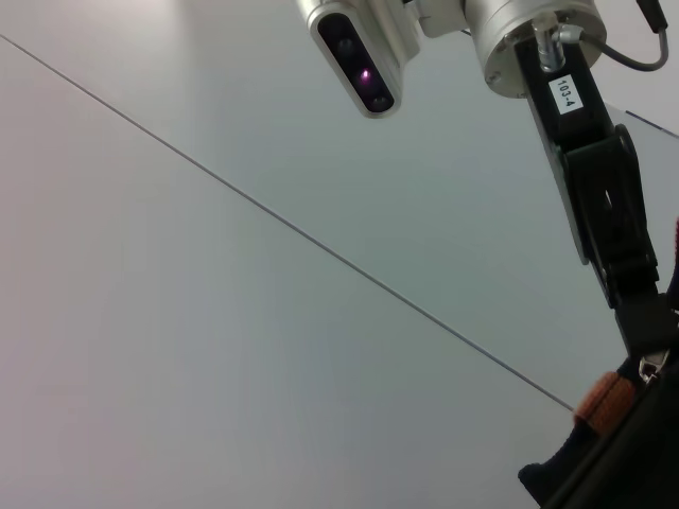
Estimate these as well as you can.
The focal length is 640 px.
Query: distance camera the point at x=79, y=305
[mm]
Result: 566mm.
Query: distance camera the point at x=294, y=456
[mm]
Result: 504mm.
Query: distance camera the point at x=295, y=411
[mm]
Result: 525mm.
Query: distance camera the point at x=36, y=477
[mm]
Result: 482mm.
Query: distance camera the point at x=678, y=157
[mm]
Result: 744mm.
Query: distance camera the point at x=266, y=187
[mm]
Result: 663mm.
